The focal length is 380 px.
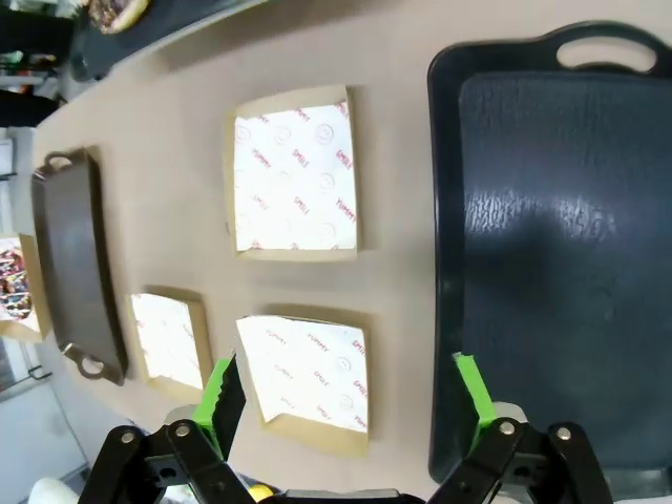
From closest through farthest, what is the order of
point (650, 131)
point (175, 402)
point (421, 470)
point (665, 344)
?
point (650, 131)
point (665, 344)
point (421, 470)
point (175, 402)

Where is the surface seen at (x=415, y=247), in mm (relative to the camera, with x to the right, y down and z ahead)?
(61, -11, 310)

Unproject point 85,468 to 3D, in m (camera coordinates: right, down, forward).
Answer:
(-2.869, 2.338, 3.130)

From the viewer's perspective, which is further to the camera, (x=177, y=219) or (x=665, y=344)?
(x=177, y=219)

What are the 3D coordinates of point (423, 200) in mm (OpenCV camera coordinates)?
(66, -49, 299)

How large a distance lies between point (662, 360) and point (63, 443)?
4637 millimetres

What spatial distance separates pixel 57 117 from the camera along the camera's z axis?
53.5 centimetres

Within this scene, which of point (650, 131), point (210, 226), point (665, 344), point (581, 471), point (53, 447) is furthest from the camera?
point (53, 447)

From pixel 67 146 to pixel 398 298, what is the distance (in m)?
0.607

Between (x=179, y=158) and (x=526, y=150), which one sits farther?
(x=179, y=158)

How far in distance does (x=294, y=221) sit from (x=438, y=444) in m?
0.248

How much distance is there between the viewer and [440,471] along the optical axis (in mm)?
318

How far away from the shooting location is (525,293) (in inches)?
10.81

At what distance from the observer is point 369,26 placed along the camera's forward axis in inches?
11.26

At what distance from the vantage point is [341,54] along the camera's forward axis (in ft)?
0.988

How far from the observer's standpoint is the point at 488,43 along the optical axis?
9.01 inches

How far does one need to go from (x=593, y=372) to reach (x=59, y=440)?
4.543 meters

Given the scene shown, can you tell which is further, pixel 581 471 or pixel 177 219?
pixel 177 219

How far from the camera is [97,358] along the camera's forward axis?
60.0 cm

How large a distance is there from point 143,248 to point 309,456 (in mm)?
340

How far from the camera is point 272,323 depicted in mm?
360

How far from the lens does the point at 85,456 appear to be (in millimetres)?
3127

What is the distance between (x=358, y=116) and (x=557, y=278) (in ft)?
0.686
